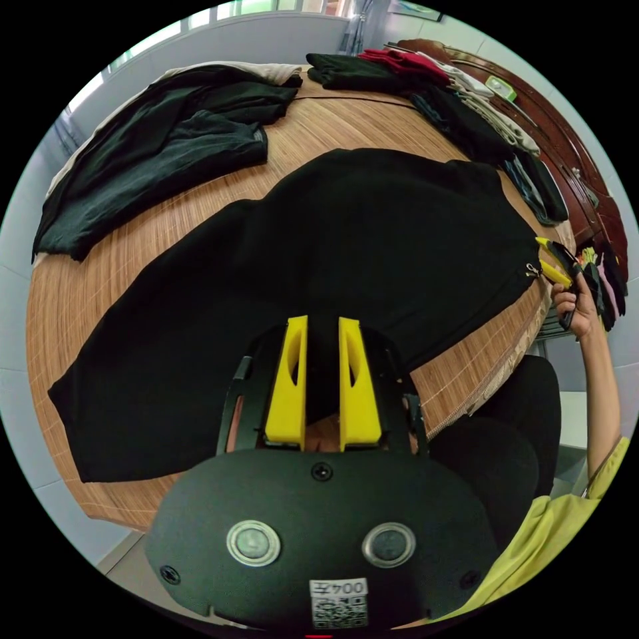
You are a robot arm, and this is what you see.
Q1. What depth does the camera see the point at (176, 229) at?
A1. 20.9 centimetres.

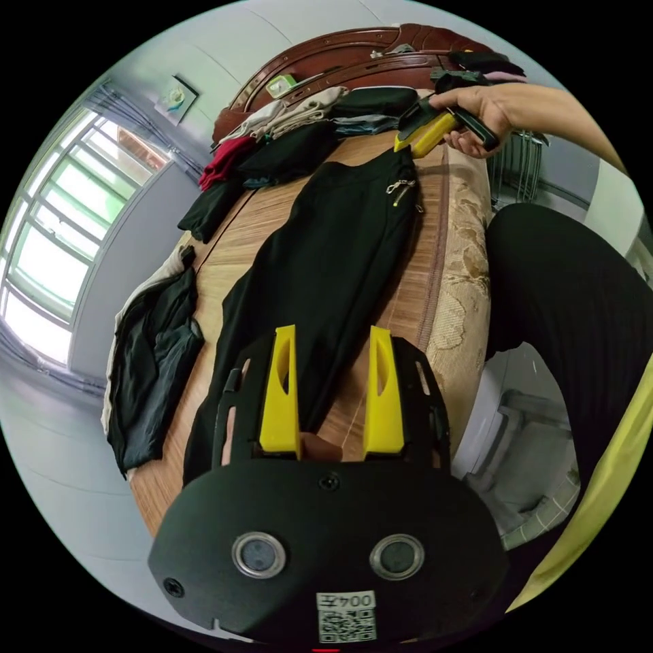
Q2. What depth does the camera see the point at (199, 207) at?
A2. 80.9 centimetres.

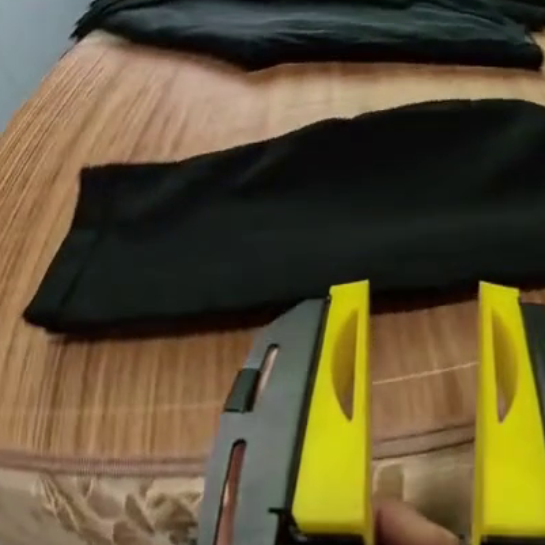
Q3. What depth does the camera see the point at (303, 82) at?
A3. 53.4 centimetres.

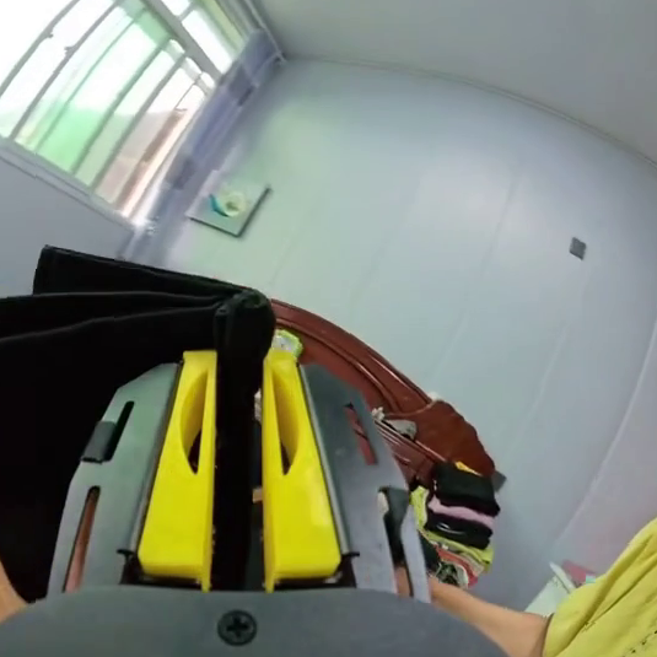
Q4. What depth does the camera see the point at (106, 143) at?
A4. 219.6 centimetres.

